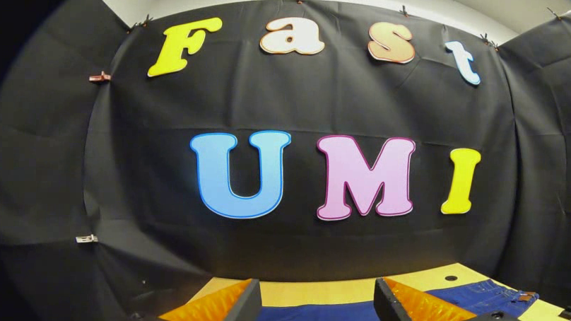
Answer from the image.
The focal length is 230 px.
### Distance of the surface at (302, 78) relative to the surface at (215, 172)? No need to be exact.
About 45 cm

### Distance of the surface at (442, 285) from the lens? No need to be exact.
About 57 cm

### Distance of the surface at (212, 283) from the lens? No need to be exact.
About 75 cm

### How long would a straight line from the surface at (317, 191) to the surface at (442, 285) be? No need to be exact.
About 63 cm

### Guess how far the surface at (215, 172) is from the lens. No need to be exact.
About 71 cm

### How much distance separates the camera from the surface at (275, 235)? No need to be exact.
About 72 cm

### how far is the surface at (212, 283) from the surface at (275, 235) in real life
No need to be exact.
About 38 cm

